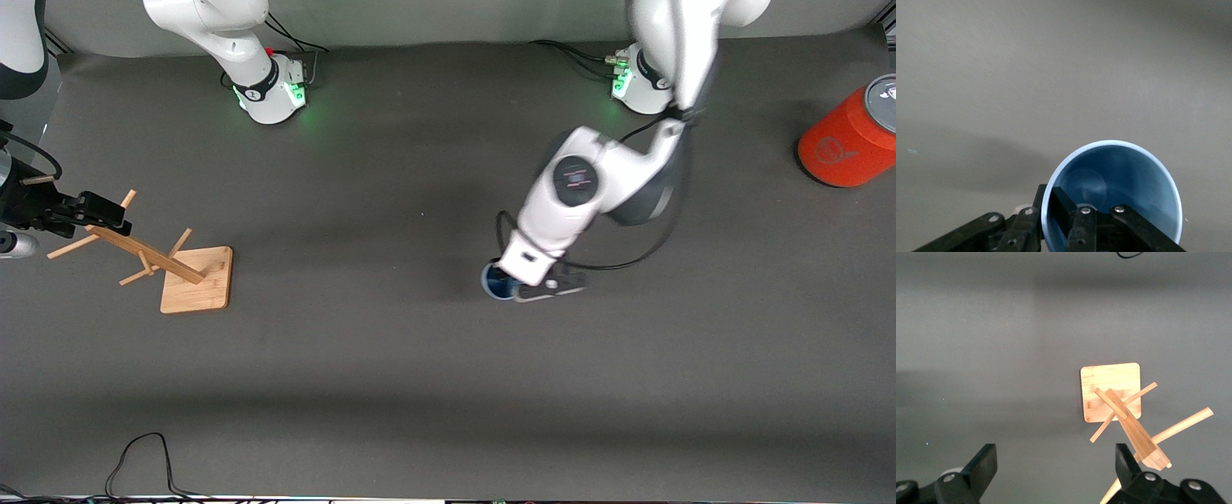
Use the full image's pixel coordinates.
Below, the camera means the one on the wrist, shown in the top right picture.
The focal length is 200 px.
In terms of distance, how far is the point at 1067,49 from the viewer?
29.3 centimetres

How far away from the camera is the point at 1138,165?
6.44 inches

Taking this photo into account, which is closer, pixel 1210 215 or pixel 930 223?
pixel 930 223

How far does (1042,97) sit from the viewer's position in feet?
0.971

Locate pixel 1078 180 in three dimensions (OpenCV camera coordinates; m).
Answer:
(0.013, 0.053, 0.208)

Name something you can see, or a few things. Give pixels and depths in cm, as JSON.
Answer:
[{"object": "cup", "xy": [1127, 179], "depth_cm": 18.2}]

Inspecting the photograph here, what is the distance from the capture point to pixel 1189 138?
33.2cm

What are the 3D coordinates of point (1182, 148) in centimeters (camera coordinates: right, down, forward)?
(19.3, 3.2, 33.2)

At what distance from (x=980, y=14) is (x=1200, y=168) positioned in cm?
41.4

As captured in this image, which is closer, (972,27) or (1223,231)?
(972,27)

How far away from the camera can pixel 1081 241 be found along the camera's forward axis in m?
0.087

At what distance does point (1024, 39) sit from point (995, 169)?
19.1 centimetres

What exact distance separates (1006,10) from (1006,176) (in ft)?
0.768

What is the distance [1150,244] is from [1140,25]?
1.002 ft

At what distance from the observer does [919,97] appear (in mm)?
275

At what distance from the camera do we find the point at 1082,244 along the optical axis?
0.278 ft

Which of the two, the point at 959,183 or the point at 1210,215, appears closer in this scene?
the point at 959,183

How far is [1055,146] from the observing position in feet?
1.005
